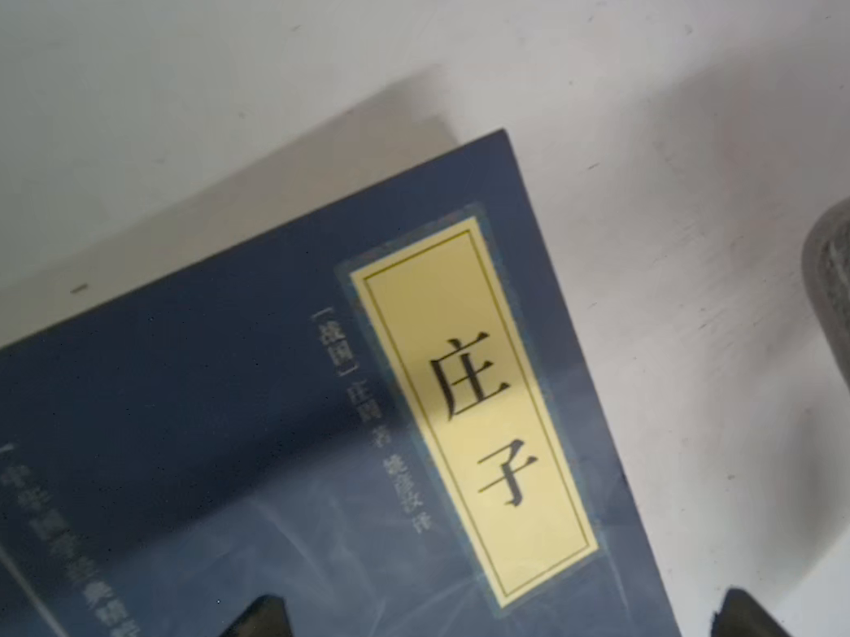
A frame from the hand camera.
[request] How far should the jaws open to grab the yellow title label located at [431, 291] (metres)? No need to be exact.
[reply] about 0.03 m
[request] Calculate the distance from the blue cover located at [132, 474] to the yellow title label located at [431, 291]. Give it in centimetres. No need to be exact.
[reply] about 7 cm
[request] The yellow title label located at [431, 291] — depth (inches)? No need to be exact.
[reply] about 5 in
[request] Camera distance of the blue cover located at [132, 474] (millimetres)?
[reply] about 103 mm
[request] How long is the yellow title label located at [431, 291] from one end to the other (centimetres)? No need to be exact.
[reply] about 9 cm
